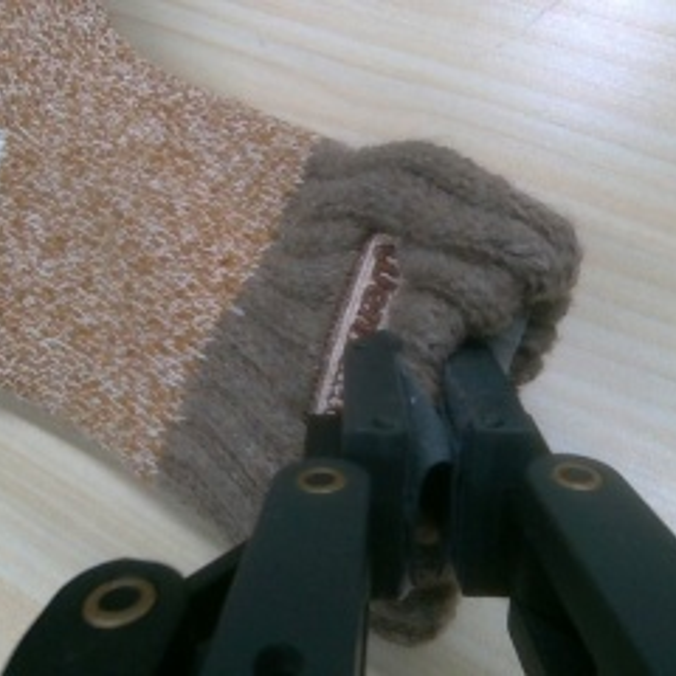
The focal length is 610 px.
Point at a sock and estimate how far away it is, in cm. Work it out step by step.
Position in the image: (108, 246)
Edge pixels: (55, 416), (191, 88)
Span in the image = √((191 − 55)² + (416 − 88)²) = 355 px
Physical span ≈ 9.9 cm
Depth = focal length × physical span ÷ span in the image = 610 × 9.9 ÷ 355 = 17.0 cm
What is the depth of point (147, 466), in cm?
13.8
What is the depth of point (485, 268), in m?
0.10
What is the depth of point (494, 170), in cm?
18.1
